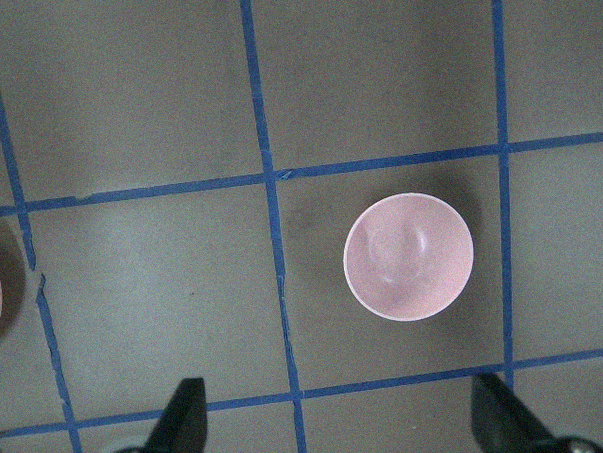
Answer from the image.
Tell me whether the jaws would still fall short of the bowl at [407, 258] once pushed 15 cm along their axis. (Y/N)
Y
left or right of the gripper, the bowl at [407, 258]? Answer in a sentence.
Measured against the claw, the bowl at [407, 258] lies right.
